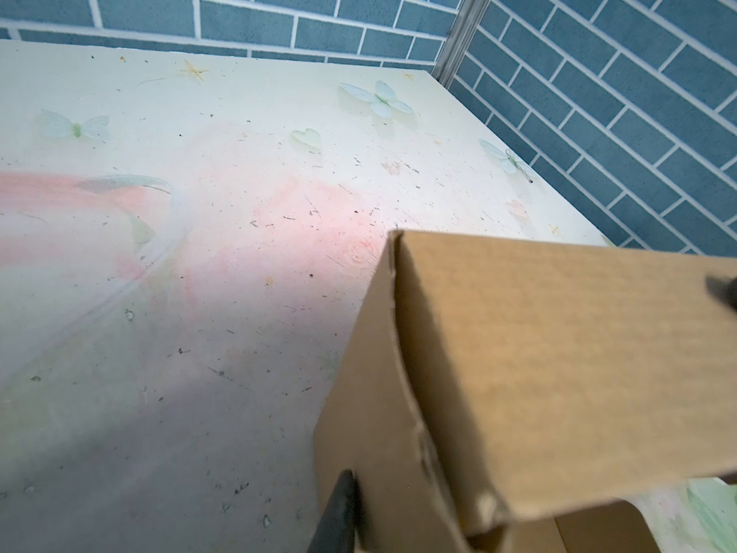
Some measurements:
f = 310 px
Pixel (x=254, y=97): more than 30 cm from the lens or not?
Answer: yes
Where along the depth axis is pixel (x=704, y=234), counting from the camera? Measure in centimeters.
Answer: 48.1 cm
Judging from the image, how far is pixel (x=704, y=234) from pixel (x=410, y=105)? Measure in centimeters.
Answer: 50.0 cm
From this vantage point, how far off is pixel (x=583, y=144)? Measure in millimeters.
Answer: 564 mm
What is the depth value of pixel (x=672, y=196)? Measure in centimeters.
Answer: 49.7 cm
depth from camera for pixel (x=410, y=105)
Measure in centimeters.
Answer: 52.7 cm
